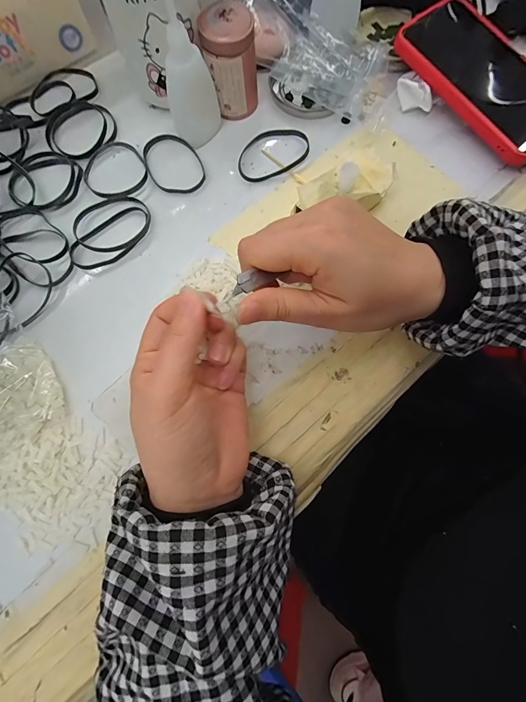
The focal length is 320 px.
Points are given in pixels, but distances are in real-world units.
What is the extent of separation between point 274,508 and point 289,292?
0.117 meters

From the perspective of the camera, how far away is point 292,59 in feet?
0.986

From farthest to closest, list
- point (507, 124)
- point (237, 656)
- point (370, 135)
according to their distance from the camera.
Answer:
point (507, 124), point (370, 135), point (237, 656)

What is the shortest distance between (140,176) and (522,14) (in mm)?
401

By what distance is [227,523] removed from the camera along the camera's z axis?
150mm

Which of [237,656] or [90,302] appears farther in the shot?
[90,302]

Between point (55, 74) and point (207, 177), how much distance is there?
0.194 m

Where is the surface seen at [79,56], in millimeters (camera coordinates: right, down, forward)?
(-184, -295, 325)

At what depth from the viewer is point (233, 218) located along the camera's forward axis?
28.1cm

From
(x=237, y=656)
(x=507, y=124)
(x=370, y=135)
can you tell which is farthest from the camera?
(x=507, y=124)

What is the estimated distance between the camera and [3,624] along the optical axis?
21.0 cm

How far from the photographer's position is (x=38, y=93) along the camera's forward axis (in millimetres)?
321

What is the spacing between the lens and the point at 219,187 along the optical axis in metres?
0.290

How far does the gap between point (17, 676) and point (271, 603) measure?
171 mm

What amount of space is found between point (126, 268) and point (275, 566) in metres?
0.251

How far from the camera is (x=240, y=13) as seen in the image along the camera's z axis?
0.253 metres

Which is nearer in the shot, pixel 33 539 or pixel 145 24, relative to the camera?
pixel 33 539

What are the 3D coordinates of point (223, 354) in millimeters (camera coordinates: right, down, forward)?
(-23, 2, 186)

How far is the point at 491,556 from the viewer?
35.3 cm

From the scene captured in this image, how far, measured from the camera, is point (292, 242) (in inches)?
6.59

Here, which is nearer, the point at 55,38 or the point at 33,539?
the point at 33,539

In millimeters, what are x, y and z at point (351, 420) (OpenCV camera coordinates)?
(66, 51, 235)

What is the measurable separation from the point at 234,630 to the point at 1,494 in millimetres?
188
